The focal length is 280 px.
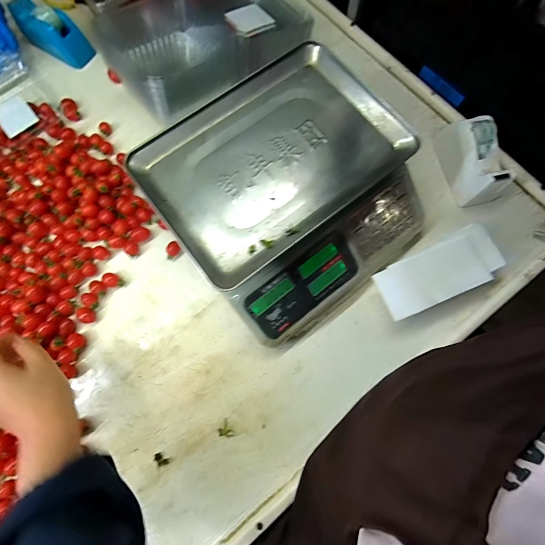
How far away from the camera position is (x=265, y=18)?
54.2 cm

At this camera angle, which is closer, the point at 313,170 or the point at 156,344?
the point at 313,170

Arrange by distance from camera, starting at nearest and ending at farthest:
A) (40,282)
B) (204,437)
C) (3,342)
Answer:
(3,342) → (204,437) → (40,282)

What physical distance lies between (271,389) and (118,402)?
238 mm

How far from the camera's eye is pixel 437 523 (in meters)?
0.156

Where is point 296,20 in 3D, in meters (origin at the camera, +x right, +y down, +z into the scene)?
(0.047, -0.491, 0.555)

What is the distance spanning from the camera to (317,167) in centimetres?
39.2

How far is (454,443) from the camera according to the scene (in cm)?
18.6

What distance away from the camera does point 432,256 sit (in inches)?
16.69

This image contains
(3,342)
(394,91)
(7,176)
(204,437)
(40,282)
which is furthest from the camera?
(394,91)

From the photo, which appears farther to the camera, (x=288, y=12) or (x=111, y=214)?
(x=288, y=12)

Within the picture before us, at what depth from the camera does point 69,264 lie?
0.477 metres

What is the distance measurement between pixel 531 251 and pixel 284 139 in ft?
1.531

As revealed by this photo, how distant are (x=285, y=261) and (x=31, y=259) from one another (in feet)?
1.417

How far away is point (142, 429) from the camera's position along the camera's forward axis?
1.414 feet

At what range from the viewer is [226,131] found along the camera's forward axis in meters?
0.402

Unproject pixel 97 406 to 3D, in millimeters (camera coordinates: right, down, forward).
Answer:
(-268, 207, 437)

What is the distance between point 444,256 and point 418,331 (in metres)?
0.125

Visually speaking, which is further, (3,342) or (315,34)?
(315,34)

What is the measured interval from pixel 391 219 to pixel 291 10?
464 millimetres

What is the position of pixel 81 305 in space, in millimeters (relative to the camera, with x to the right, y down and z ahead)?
(-309, 54, 461)

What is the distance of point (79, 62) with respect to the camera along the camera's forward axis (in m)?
0.591

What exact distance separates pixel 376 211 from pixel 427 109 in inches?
11.98
